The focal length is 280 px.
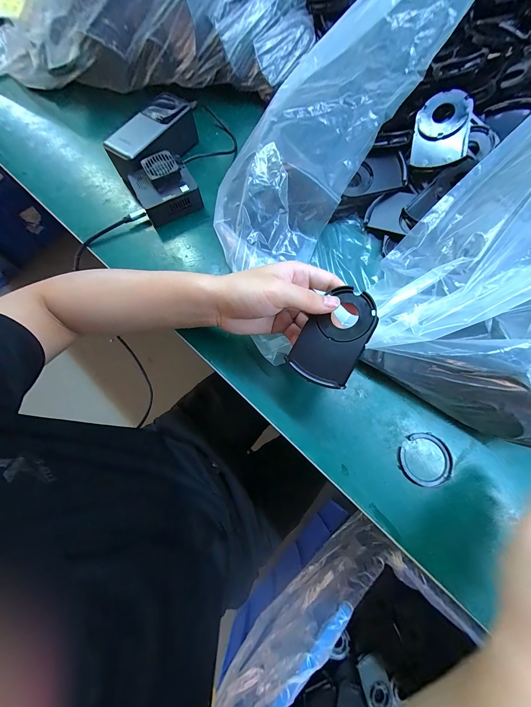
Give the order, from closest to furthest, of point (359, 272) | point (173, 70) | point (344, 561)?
point (359, 272), point (173, 70), point (344, 561)

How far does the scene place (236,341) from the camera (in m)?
0.33

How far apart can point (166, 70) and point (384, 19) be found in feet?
1.04

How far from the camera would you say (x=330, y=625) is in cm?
46.6

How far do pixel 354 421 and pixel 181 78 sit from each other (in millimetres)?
570

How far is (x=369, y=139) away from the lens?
0.33 m

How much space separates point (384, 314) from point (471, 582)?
253 mm

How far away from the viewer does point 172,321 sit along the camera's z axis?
28.8 cm

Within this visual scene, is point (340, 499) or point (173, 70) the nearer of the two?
point (173, 70)

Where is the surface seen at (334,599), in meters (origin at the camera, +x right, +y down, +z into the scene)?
(0.126, 0.451, 0.508)

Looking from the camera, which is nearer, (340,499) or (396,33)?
(396,33)

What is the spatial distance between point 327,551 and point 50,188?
0.86 metres

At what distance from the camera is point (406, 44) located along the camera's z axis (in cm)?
36.4

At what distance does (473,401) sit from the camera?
0.25 meters

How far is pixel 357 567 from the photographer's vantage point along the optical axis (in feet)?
1.67

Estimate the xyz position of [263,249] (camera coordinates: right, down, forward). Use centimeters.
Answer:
(-0.2, -12.6, 33.6)

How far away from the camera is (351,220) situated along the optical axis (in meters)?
0.37

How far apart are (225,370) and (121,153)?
1.039 feet

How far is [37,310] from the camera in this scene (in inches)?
11.99

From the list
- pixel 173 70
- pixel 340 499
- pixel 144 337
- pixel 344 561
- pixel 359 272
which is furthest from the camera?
pixel 144 337

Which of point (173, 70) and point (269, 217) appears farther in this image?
point (173, 70)

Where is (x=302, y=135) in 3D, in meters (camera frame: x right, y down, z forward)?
(0.044, -0.260, 0.331)

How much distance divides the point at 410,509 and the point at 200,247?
0.39 m
